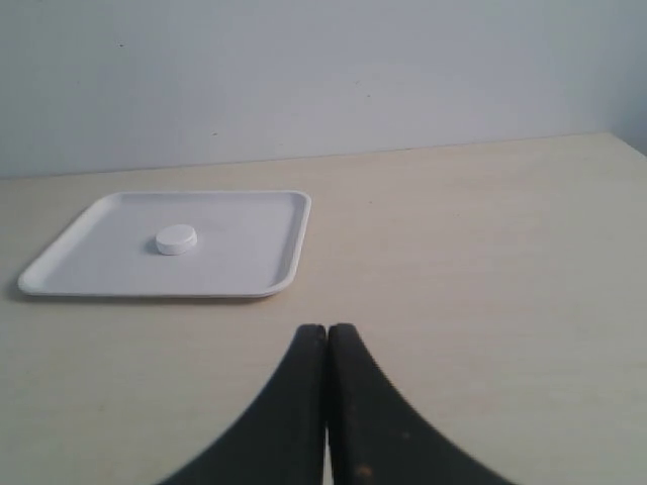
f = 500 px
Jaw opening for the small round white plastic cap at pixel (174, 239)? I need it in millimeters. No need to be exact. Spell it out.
Thirty-nine millimetres
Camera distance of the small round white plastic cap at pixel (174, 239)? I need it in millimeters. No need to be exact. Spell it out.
Five hundred seven millimetres
